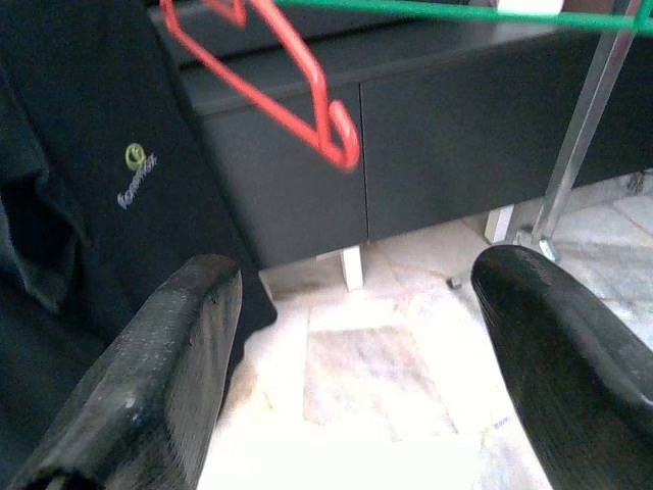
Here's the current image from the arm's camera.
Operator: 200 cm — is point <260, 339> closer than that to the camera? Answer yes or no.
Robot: yes
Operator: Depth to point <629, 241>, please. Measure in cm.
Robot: approximately 102.4 cm
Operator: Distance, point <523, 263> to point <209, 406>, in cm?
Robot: approximately 6.9 cm
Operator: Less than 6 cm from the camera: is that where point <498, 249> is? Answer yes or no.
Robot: no
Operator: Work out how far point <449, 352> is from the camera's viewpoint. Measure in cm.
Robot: approximately 86.0 cm
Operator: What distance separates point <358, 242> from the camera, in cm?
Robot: approximately 79.2 cm
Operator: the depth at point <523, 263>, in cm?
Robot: approximately 8.6 cm
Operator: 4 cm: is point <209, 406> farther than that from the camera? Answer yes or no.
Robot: yes
